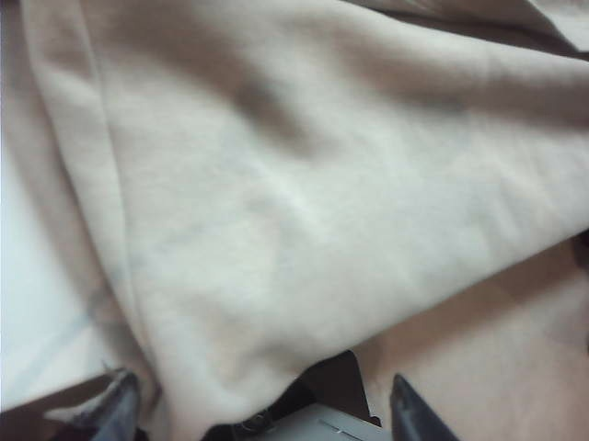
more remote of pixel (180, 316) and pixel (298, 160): Pixel (298, 160).
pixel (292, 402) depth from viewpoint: 831 mm.
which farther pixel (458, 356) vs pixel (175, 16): Pixel (458, 356).
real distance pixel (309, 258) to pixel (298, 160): 36 mm.
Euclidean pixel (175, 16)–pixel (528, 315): 1385 mm.
